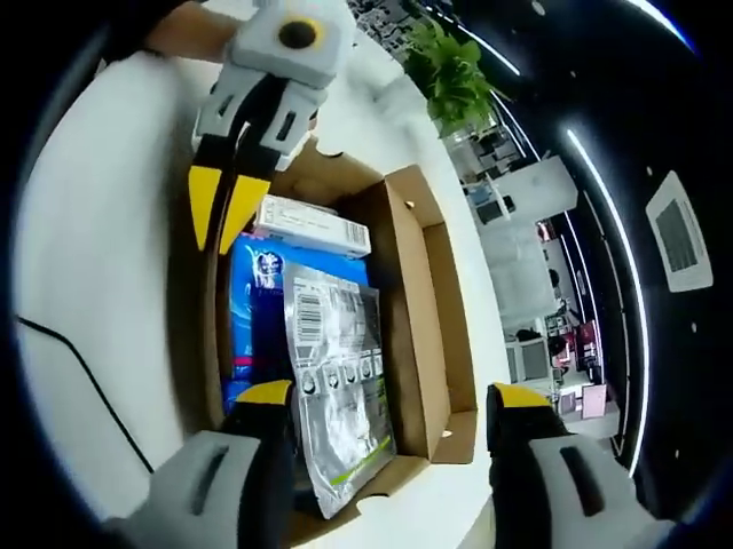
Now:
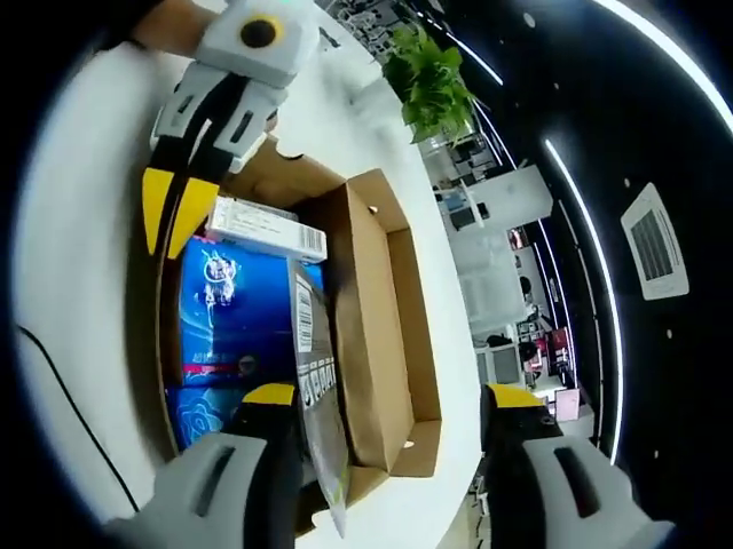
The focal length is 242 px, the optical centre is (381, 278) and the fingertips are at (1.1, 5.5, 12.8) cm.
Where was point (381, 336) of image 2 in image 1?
[423, 328]
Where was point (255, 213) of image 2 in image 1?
[301, 209]
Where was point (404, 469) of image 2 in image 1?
[444, 457]
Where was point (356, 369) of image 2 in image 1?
[399, 361]
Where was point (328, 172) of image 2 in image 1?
[366, 169]
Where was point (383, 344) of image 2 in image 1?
[424, 336]
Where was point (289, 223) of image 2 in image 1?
[333, 219]
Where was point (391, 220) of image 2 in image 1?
[427, 214]
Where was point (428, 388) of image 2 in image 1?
[465, 379]
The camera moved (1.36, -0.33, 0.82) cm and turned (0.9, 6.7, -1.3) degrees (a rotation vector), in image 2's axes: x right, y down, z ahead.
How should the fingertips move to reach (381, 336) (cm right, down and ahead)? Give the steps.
Same point in image 1: (423, 328)
Lens distortion: too large to triangulate
Estimated depth ≈ 24.1 cm
Right of the camera ≈ 0.1 cm
Down from the camera ≈ 6.0 cm
From the fingertips = (right, down, depth) − fingertips = (0.1, 6.0, 24.1) − (1.1, 5.5, 12.8) = (-1.0, 0.5, 11.3) cm
Between the fingers? no
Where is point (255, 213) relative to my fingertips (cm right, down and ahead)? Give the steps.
Same point in image 1: (301, 209)
Lens distortion: too large to triangulate
Estimated depth ≈ 16.3 cm
Right of the camera ≈ -9.6 cm
Down from the camera ≈ -5.0 cm
From the fingertips = (right, down, depth) − fingertips = (-9.6, -5.0, 16.3) − (1.1, 5.5, 12.8) = (-10.7, -10.5, 3.5) cm
Between the fingers? no
